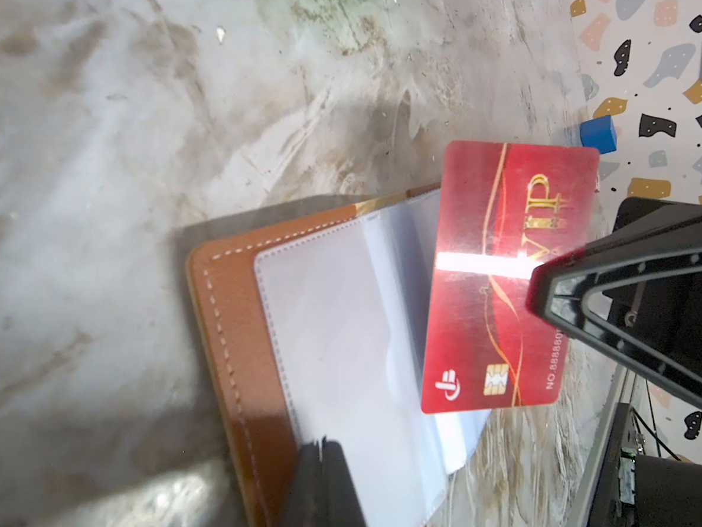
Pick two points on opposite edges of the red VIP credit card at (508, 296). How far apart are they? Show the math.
Real size ≈ 8.4 cm
Edge pixels: (497, 408), (523, 145)
Size in pixels = √((523 - 497)² + (408 - 145)²) = 264 px
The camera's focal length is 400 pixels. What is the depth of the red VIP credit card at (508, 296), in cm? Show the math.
Distance from the camera = focal length · real size / size in pixels = 400 · 8.4 / 264 = 12.7 cm
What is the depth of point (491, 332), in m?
0.135
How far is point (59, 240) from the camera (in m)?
0.074
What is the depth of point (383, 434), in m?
0.124
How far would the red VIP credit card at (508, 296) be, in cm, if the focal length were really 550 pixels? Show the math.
Distance from the camera = focal length · real size / size in pixels = 550 · 8.4 / 264 = 17.5 cm
